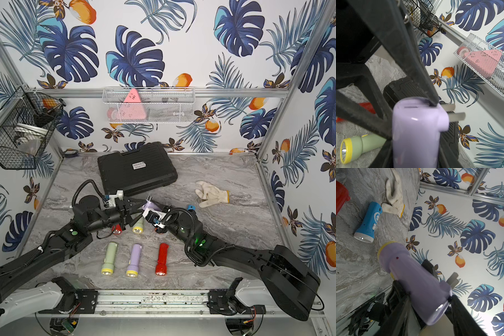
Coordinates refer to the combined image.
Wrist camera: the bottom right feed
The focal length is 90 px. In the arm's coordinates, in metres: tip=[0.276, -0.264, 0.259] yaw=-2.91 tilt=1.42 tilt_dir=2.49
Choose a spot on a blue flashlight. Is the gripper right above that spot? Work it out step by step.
Blue flashlight: pixel (367, 221)
Spot straight below the gripper: (423, 298)
Error right in the picture: about 0.112 m (as if seen from straight overhead; perspective puts the point's pixel left of the landing spot)
Error up in the picture: about -0.141 m (as if seen from straight overhead; perspective puts the point's pixel above the landing spot)
Picture right, in the arm's axes = (cos(yaw), sin(yaw)) = (cos(-2.91), sin(-2.91)) = (-0.973, -0.230)
Picture up, in the arm's axes = (-sin(yaw), cos(yaw)) = (0.230, -0.973)
Move = error right * picture right + error up * picture up = 0.112 * (-0.973, -0.230) + (-0.141) * (0.230, -0.973) = (-0.141, 0.111) m
Target = tip + move = (0.276, -0.264) + (-0.141, 0.111) = (0.135, -0.153) m
Length of the move = sqrt((-0.141)^2 + 0.111^2) = 0.179 m
Lined up (within 0.02 m)? 0.179 >= 0.02, so no
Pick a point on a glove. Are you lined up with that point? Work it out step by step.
Glove: pixel (394, 195)
Spot straight below the gripper: (423, 298)
Error right in the picture: about 0.262 m (as if seen from straight overhead; perspective puts the point's pixel left of the landing spot)
Error up in the picture: about -0.217 m (as if seen from straight overhead; perspective puts the point's pixel above the landing spot)
Picture right, in the arm's axes = (cos(yaw), sin(yaw)) = (cos(-2.91), sin(-2.91)) = (-0.973, -0.230)
Picture up, in the arm's axes = (-sin(yaw), cos(yaw)) = (0.230, -0.973)
Move = error right * picture right + error up * picture up = 0.262 * (-0.973, -0.230) + (-0.217) * (0.230, -0.973) = (-0.305, 0.151) m
Target = tip + move = (0.276, -0.264) + (-0.305, 0.151) = (-0.029, -0.113) m
Length of the move = sqrt((-0.305)^2 + 0.151^2) = 0.340 m
Lined up (within 0.02 m)? 0.340 >= 0.02, so no
